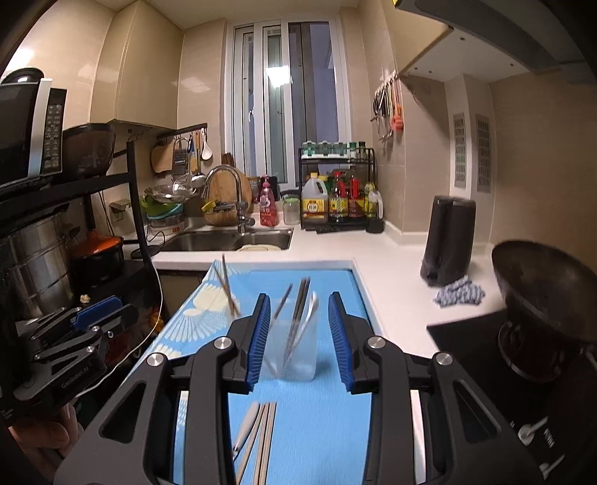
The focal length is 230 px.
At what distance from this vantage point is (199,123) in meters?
1.17

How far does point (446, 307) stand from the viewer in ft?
1.50

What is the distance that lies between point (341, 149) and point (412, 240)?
57.7 cm

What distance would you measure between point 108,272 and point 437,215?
41.77 inches

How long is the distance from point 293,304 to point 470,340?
1.198 feet

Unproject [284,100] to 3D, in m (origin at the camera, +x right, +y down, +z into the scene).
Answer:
(-0.087, -0.882, 1.204)

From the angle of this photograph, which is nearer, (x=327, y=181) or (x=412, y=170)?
(x=412, y=170)

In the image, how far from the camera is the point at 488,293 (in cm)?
47.1

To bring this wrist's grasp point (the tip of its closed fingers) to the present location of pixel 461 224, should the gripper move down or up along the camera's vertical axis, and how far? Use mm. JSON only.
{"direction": "up", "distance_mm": 89}

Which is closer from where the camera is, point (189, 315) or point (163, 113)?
point (189, 315)

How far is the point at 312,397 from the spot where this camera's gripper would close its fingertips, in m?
0.31

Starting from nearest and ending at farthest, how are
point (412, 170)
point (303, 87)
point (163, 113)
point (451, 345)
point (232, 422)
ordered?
1. point (232, 422)
2. point (451, 345)
3. point (412, 170)
4. point (163, 113)
5. point (303, 87)

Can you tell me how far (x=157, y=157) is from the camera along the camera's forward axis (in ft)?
3.98

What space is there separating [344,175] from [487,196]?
0.72 m

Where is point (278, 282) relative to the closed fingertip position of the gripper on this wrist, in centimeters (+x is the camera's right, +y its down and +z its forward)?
(-6.3, 8.3, 59.4)

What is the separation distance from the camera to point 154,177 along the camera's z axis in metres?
1.28

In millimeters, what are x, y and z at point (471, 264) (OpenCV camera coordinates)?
(623, 71, 647)

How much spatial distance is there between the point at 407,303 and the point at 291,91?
1.32m

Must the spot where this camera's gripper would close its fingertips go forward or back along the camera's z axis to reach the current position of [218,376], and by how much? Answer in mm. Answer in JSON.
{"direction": "back", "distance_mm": 67}

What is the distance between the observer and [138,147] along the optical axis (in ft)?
3.53

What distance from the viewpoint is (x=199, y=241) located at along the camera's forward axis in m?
1.22

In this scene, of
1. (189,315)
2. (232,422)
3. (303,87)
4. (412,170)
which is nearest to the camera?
(232,422)

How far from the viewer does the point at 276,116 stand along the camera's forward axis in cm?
125.6

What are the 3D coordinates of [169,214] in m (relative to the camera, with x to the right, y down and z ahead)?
(-0.732, -0.174, 1.154)

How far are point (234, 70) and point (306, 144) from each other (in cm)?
81.0

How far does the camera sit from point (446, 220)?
48.1 cm

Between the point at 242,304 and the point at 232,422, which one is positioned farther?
the point at 242,304
